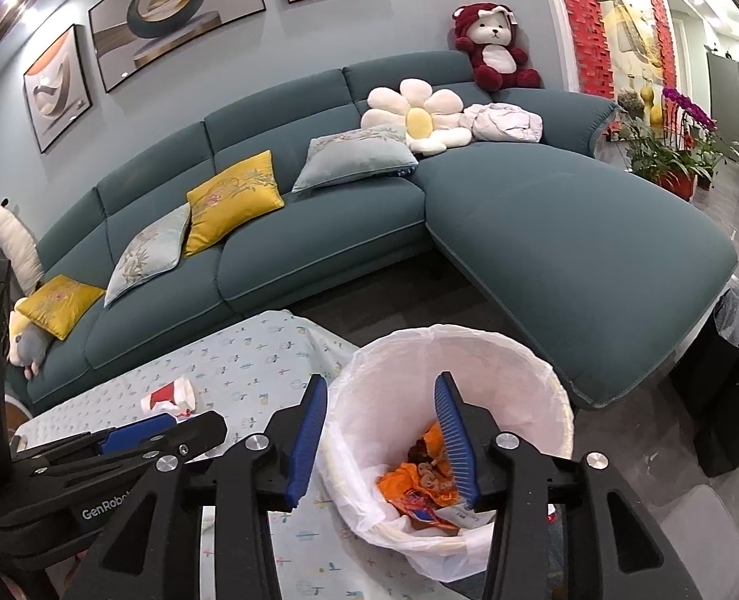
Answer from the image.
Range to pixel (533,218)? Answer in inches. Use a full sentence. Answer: In this image, the depth of pixel (533,218) is roughly 23.8 in.
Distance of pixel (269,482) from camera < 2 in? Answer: no
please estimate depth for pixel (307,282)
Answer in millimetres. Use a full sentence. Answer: Pixel (307,282) sits 957 mm from the camera.
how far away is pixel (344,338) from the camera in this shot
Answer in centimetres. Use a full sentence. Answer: Measured from the camera, pixel (344,338) is 108.6 cm away.
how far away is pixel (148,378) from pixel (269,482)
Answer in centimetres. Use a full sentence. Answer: The 3D distance between pixel (269,482) and pixel (148,378) comes to 59.5 cm.
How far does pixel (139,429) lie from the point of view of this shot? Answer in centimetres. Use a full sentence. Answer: The camera is separated from pixel (139,429) by 14.1 cm.
